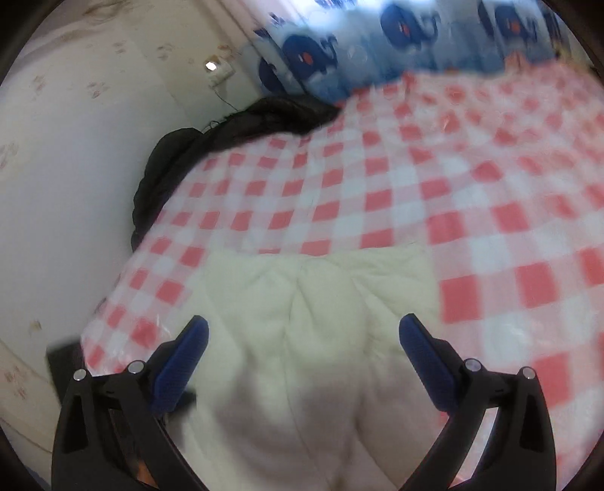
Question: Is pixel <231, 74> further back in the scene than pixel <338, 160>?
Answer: yes

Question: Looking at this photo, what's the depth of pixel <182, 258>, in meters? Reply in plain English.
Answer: Roughly 0.492 m.

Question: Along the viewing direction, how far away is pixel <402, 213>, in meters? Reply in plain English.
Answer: That's 0.329 m.

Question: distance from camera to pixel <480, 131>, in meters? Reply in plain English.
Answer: I'd say 0.327 m.

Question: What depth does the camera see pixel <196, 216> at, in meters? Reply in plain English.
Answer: Somewhere near 0.572 m.

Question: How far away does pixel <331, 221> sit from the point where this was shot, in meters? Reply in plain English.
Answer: The depth is 0.403 m.

